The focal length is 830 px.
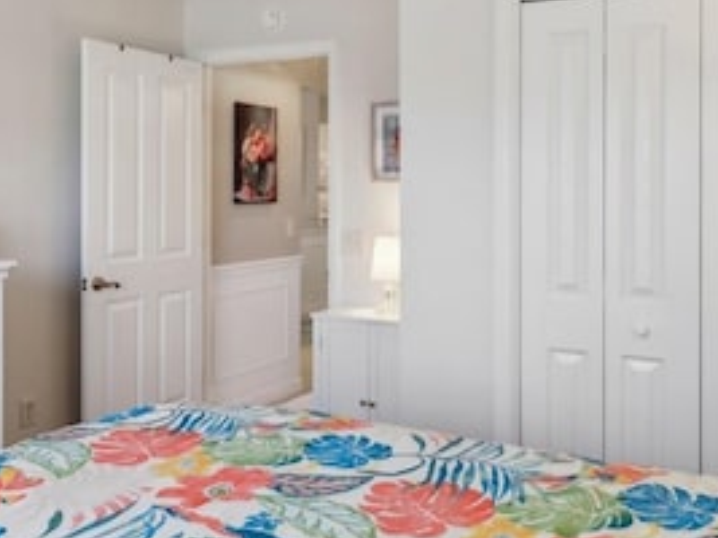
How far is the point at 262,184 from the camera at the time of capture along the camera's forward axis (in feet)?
18.1

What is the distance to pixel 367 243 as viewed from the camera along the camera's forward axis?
4441 mm

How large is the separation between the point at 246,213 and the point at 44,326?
1672mm

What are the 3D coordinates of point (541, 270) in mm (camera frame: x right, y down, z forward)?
(684, -1, 3094)

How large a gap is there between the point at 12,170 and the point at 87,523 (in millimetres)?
2722

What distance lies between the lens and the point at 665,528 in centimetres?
143

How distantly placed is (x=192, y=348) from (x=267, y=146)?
5.23 feet

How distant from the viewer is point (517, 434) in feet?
10.4

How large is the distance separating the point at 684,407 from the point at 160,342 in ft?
8.66

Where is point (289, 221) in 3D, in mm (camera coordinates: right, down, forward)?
(-485, -340, 5797)

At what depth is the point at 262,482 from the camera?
5.43 feet

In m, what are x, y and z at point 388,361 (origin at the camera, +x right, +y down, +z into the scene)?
(0.13, 0.39, 3.59)

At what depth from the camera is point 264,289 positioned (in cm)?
542

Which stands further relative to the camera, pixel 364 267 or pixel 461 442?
pixel 364 267

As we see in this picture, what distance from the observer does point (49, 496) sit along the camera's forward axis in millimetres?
1584

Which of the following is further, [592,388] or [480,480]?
[592,388]

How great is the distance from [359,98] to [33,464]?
2.96 meters

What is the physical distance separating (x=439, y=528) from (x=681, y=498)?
48cm

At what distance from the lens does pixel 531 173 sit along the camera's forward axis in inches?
121

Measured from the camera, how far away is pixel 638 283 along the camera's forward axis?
294cm

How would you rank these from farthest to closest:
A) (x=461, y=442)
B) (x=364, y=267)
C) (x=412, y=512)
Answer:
1. (x=364, y=267)
2. (x=461, y=442)
3. (x=412, y=512)

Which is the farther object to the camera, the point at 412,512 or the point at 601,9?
the point at 601,9

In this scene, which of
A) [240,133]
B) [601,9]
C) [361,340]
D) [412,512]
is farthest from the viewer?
[240,133]
